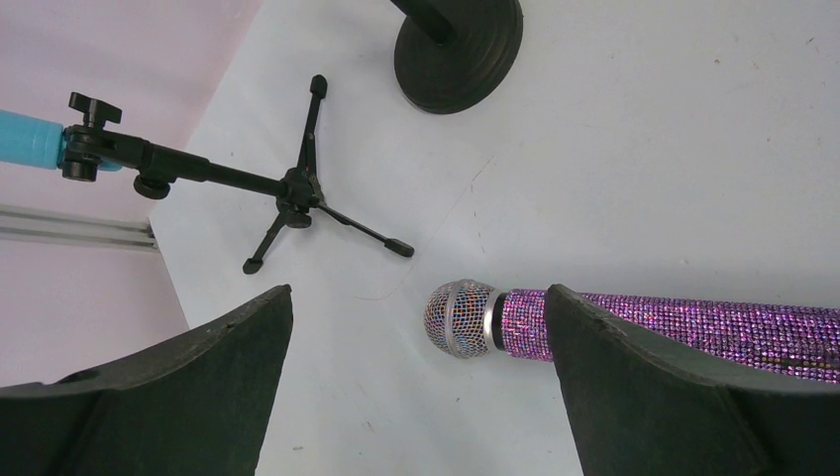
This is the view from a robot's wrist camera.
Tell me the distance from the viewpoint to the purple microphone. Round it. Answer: I'd estimate 18 cm.
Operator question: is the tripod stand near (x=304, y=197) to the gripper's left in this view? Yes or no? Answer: Yes
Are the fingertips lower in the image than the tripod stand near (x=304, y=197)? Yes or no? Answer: Yes.
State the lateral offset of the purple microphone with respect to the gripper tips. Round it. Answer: Approximately 15 cm right.
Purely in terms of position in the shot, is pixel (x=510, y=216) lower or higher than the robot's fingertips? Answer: In the shot, pixel (x=510, y=216) appears higher than the robot's fingertips.
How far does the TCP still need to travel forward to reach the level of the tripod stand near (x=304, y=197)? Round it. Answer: Around 18 cm forward.
